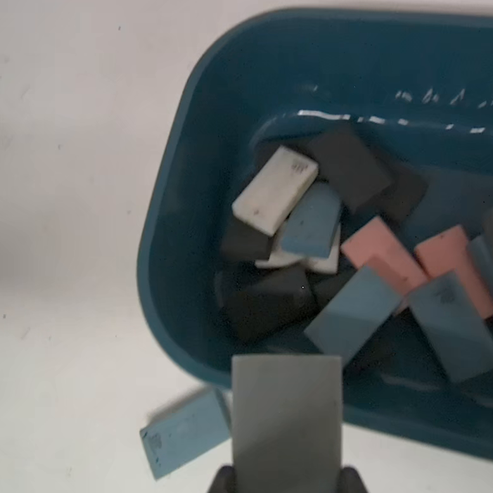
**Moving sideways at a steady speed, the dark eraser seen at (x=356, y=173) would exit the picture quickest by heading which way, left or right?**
Right

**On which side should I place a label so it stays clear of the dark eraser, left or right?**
Left

